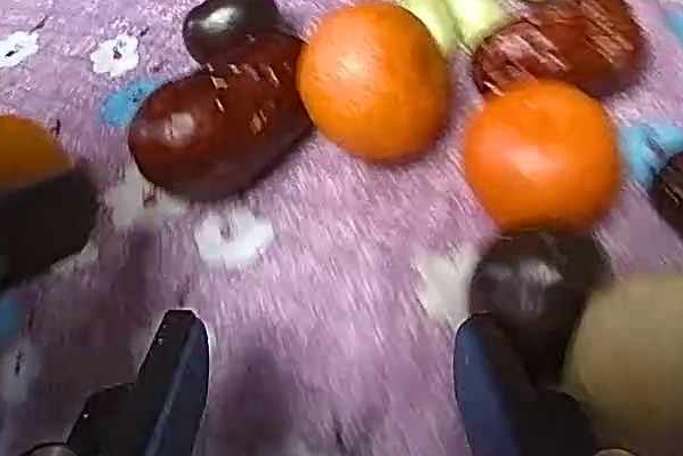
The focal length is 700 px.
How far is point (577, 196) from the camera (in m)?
0.133
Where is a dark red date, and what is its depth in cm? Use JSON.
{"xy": [213, 129], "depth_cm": 15.9}
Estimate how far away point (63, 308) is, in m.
0.162
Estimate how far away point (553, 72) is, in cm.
15.5
